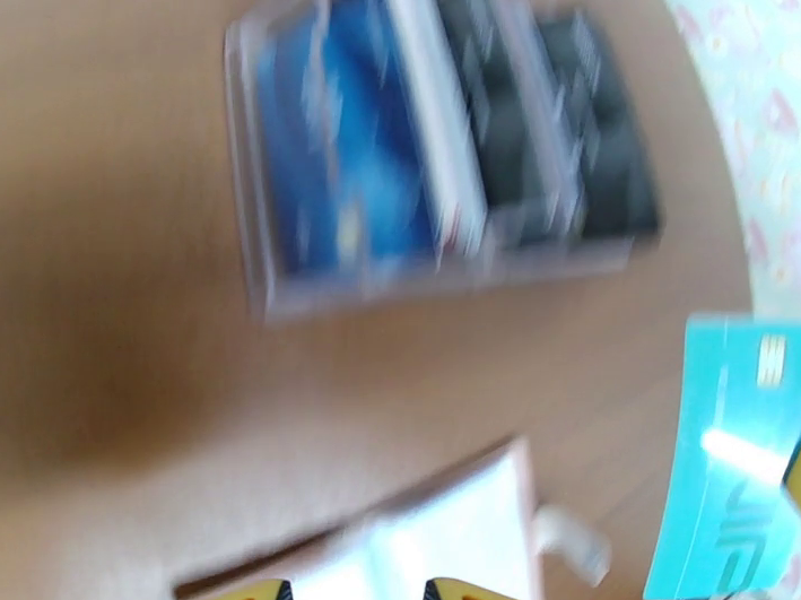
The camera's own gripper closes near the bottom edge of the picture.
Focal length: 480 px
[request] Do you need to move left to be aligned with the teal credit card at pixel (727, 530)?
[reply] No
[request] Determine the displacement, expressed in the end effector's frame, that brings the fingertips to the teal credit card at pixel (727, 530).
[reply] 0.120 m right; 0.021 m down; 0.017 m forward
